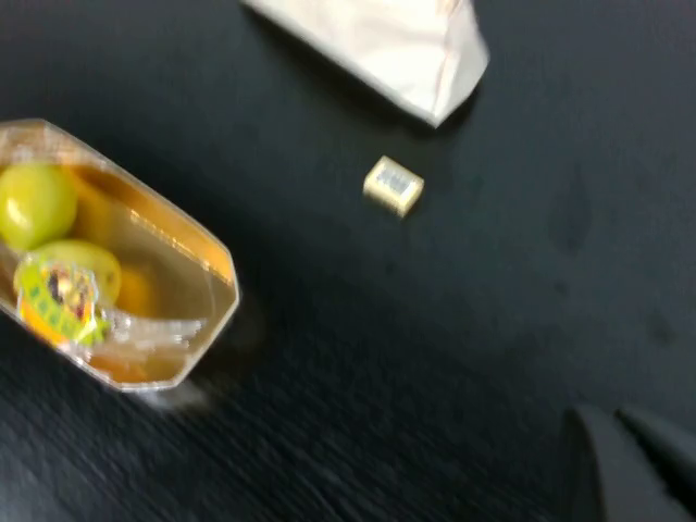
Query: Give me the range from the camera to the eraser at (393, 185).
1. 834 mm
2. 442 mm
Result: 2
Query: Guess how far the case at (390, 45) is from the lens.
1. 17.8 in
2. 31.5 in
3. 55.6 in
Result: 1
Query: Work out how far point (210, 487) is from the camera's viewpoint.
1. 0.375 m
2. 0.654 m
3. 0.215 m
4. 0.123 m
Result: 1
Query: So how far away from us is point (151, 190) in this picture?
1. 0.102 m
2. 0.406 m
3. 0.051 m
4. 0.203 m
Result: 2
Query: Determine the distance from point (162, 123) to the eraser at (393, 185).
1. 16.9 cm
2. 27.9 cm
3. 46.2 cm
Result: 1
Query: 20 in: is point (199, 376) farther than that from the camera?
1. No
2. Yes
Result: 1
